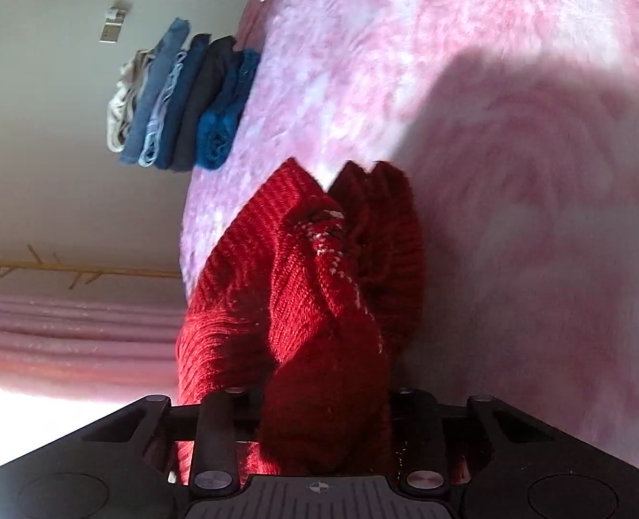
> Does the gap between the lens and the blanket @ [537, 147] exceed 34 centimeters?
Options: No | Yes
No
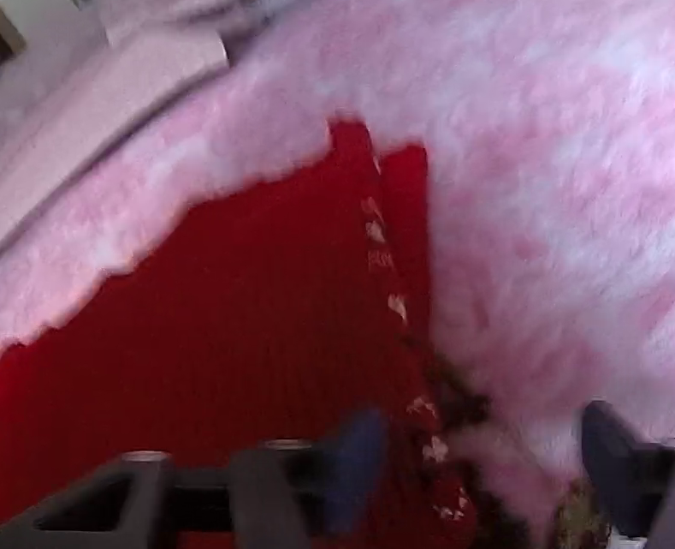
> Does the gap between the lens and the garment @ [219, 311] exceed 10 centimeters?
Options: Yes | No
Yes
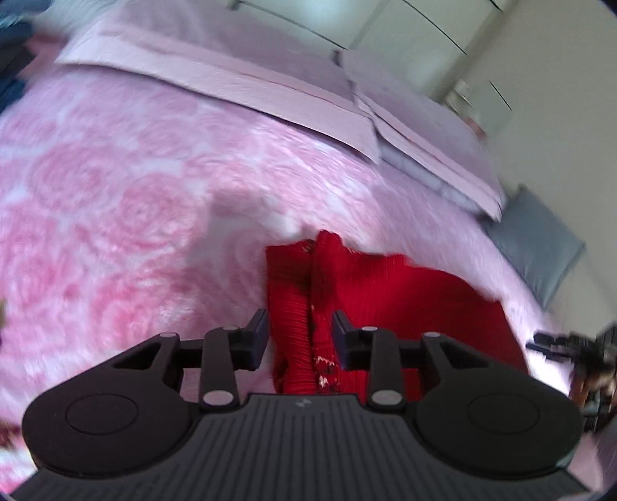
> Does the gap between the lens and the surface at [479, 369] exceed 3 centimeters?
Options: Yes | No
Yes
